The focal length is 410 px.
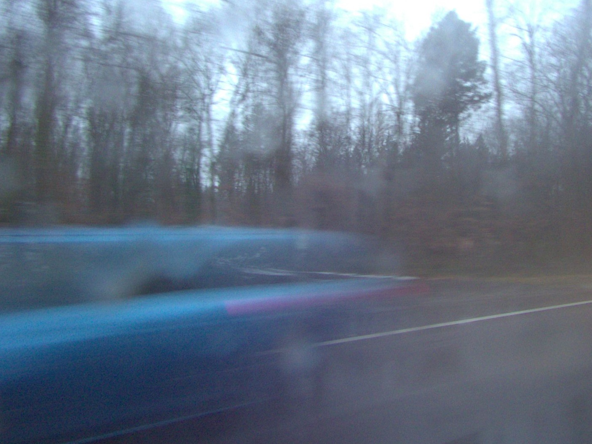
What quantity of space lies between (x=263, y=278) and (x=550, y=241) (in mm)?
22870

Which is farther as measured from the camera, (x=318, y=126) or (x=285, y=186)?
(x=318, y=126)

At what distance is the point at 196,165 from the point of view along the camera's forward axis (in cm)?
1853

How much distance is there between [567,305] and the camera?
7.41 metres

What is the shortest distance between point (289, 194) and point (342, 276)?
21.0 m

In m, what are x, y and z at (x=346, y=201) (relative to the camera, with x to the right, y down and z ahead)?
(2.78, -1.06, 22.40)

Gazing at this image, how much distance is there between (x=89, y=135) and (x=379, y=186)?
21343mm

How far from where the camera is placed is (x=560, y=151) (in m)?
22.0

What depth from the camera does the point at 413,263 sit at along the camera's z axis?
3.69m

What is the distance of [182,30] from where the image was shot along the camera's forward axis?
4.48 ft

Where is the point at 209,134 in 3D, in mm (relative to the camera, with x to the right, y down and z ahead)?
(-3951, -3889, 19455)

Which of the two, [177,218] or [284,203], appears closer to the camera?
[177,218]

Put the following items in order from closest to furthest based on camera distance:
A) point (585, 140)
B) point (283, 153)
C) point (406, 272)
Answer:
point (406, 272) < point (283, 153) < point (585, 140)

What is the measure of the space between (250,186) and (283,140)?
74.7 feet

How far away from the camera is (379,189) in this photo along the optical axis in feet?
101

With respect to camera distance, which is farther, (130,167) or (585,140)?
(585,140)

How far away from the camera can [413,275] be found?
3.63m

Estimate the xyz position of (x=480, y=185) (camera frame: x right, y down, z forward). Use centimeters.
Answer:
(1046, -197, 2270)

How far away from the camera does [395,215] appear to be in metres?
40.1

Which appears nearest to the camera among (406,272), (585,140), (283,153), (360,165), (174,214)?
(406,272)

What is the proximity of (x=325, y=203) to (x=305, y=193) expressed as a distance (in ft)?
5.09

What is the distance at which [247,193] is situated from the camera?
46574 mm

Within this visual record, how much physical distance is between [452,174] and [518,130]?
182 inches
